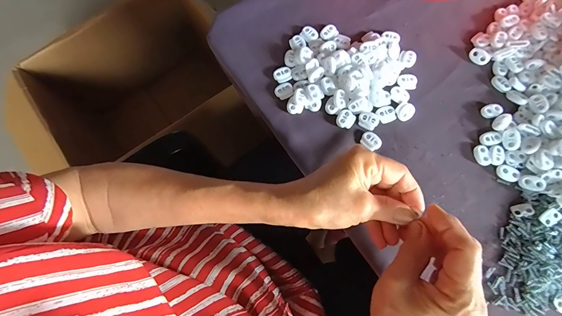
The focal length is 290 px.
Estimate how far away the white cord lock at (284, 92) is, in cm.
34.8
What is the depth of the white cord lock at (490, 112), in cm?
32.7
